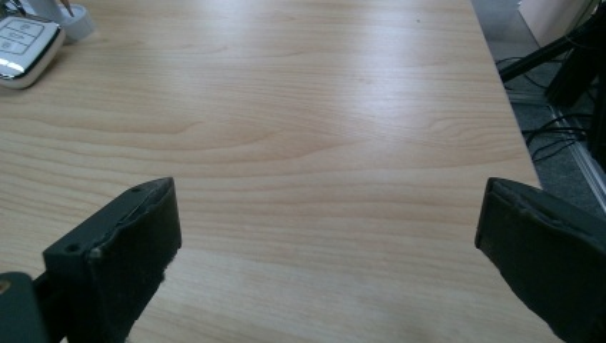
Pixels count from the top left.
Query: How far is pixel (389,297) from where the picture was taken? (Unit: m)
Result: 0.126 metres
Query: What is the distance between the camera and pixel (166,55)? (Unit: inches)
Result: 10.3 inches
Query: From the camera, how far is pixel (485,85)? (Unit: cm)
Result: 21.8 centimetres
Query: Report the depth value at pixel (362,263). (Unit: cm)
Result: 13.6 centimetres
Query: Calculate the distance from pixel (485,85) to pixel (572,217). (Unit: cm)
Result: 18.1 centimetres
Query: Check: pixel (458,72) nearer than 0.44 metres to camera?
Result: yes
